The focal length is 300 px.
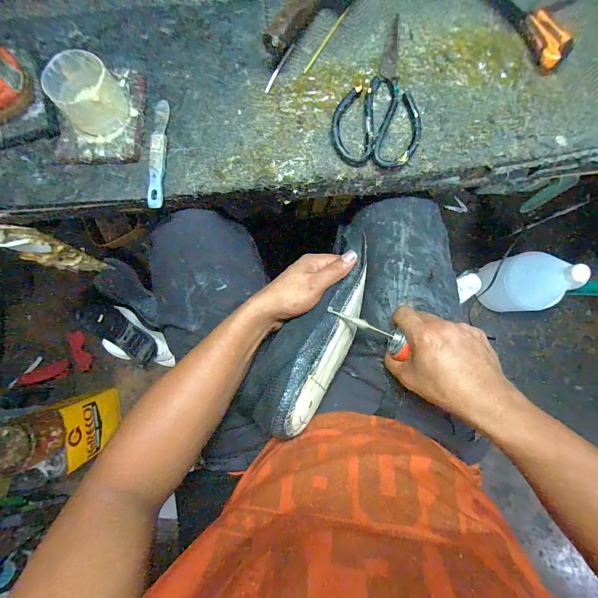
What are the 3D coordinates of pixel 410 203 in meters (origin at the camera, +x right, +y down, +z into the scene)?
(0.153, -0.132, 0.410)

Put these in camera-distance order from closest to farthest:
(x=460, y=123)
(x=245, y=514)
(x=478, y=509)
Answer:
(x=245, y=514)
(x=478, y=509)
(x=460, y=123)

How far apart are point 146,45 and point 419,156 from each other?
36.9 centimetres

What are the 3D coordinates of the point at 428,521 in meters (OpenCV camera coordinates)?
(0.109, 0.186, 0.250)

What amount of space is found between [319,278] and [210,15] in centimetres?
36.9

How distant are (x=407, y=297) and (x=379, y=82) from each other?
0.260 meters

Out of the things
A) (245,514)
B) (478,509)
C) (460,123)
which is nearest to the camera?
(245,514)

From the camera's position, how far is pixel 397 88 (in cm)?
35.1

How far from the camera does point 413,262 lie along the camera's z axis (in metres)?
0.393

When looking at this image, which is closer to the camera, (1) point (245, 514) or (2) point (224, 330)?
(1) point (245, 514)

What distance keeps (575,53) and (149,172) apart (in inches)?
21.15

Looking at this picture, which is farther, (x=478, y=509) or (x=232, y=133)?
(x=232, y=133)

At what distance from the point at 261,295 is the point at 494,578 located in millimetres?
291

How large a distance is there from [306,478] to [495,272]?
80.8 cm

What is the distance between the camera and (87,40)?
37.4 centimetres

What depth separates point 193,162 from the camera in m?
0.364

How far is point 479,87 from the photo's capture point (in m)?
0.359

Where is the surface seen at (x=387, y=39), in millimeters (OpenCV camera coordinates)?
(105, -308, 354)

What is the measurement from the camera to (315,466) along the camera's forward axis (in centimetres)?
29.3

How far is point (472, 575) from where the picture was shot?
196mm

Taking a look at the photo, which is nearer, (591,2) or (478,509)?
(478,509)

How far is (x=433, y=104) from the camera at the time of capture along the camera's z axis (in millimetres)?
356

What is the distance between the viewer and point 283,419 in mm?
311
